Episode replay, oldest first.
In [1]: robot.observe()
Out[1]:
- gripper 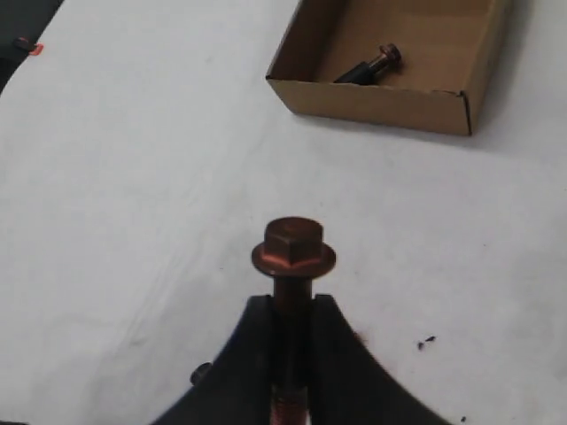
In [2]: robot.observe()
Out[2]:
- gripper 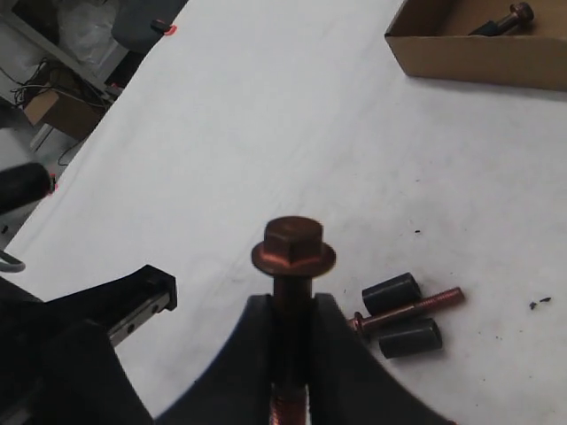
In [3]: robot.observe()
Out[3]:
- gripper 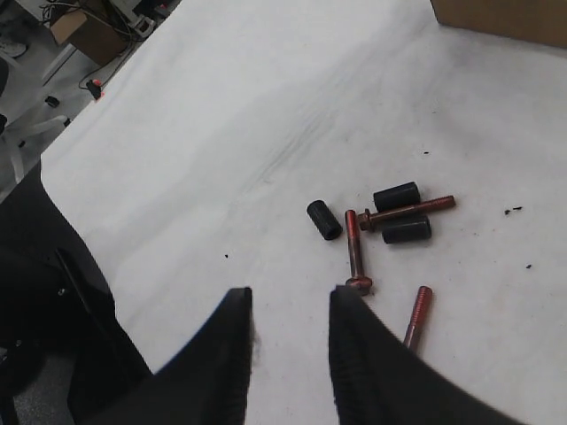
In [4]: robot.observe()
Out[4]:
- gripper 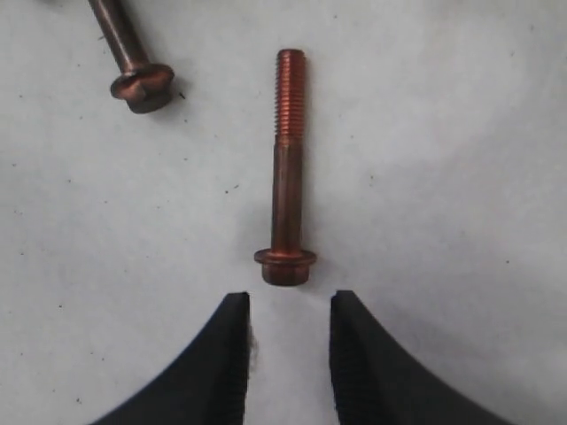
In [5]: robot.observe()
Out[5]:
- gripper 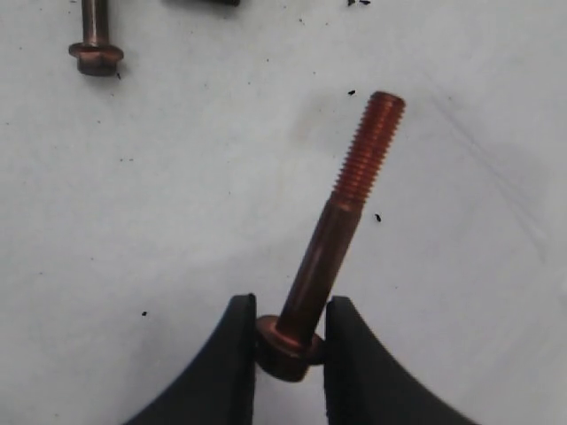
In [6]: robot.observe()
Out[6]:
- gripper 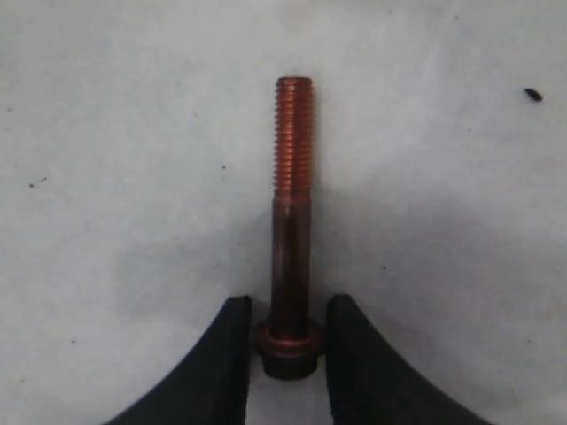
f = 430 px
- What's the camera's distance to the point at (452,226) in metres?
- about 0.115 m
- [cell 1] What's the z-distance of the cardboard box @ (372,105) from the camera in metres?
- about 0.315 m
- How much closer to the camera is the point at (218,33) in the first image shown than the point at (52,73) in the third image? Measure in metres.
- 2.036 m
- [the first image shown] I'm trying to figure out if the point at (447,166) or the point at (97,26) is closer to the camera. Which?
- the point at (447,166)
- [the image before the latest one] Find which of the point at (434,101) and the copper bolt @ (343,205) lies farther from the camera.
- the point at (434,101)
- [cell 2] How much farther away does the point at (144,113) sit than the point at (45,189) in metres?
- about 0.418 m
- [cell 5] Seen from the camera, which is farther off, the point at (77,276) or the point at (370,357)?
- the point at (77,276)
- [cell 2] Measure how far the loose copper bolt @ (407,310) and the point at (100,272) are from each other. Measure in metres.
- about 0.344 m
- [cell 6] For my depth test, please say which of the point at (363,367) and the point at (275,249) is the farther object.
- the point at (275,249)
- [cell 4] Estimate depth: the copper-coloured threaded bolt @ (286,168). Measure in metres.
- about 0.134 m
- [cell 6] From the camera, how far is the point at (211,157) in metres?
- about 0.110 m
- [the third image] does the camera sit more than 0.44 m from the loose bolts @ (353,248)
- nope
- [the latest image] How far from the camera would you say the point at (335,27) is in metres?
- about 0.103 m
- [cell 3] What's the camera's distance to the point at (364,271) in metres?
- about 0.340 m
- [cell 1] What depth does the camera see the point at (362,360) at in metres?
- about 0.083 m
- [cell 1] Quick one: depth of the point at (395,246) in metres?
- about 0.294 m
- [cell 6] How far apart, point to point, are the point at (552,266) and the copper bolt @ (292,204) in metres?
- about 0.075 m
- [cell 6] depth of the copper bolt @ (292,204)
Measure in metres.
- about 0.101 m
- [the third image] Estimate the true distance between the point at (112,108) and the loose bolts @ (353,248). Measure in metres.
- about 0.465 m
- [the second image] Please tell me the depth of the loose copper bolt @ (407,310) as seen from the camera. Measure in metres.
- about 0.273 m
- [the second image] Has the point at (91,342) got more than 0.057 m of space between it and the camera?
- yep
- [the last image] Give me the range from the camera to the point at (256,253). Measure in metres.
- about 0.117 m
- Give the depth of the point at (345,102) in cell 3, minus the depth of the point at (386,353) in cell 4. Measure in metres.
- 0.347 m
